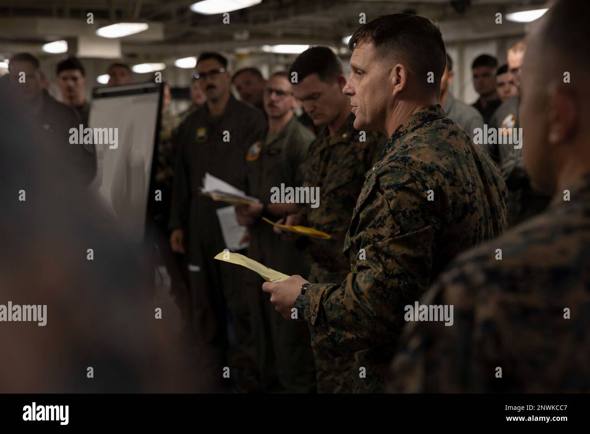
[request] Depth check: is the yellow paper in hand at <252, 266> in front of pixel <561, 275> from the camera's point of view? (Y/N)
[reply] N
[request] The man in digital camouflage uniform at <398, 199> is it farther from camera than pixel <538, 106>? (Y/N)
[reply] Y
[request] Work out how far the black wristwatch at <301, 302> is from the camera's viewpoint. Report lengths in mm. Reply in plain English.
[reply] The range from the camera to the black wristwatch at <301, 302> is 1784 mm.
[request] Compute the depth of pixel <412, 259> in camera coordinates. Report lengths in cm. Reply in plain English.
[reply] In camera coordinates, pixel <412, 259> has a depth of 166.1 cm.
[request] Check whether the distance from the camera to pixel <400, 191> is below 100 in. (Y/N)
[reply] Y
